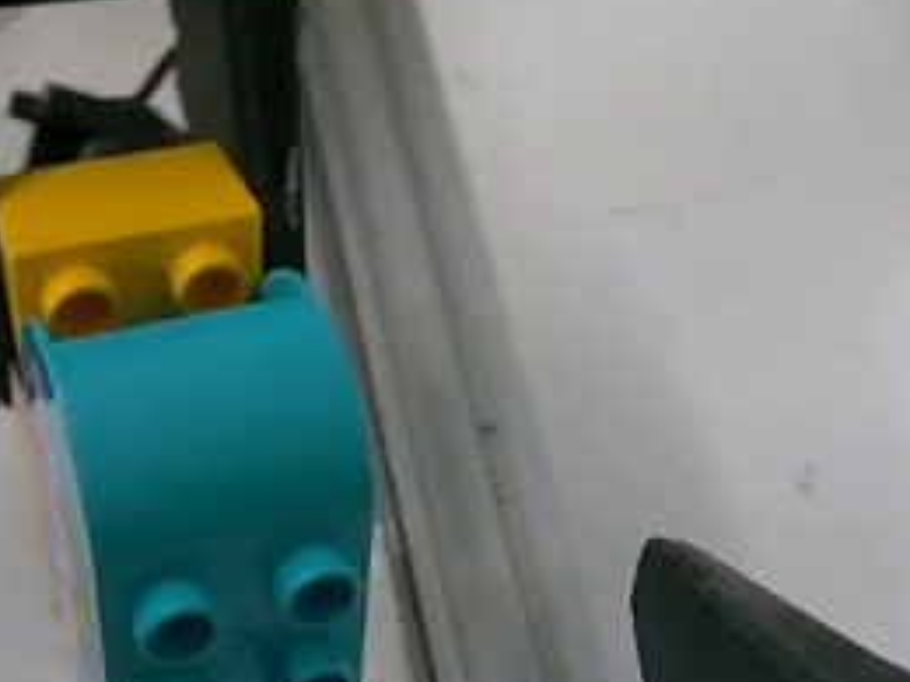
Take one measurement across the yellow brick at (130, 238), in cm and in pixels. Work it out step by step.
Physical size: about 3.1 cm
Endpoints: (5, 264), (258, 212)
Apparent size = sqrt((258 - 5)^2 + (264 - 212)^2) = 258 px
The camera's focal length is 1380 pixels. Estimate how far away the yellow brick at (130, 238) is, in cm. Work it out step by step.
Distance from the camera = focal length * physical size / apparent size = 1380 * 3.1 / 258 = 16.6 cm
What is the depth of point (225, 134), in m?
0.186
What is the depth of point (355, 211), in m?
0.603
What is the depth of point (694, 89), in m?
0.524
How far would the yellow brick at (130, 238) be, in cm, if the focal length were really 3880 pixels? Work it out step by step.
Distance from the camera = focal length * physical size / apparent size = 3880 * 3.1 / 258 = 46.6 cm
